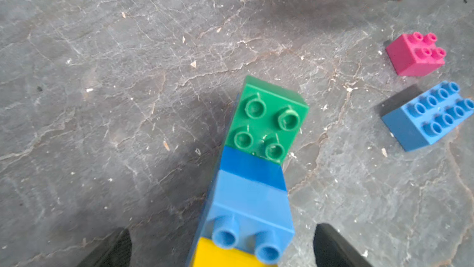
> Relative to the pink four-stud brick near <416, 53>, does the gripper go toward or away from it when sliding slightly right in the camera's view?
toward
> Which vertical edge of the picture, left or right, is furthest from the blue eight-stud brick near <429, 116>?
left
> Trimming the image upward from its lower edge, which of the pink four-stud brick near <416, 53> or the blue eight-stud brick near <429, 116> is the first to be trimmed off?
the blue eight-stud brick
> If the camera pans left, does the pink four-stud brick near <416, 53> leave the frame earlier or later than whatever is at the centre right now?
earlier
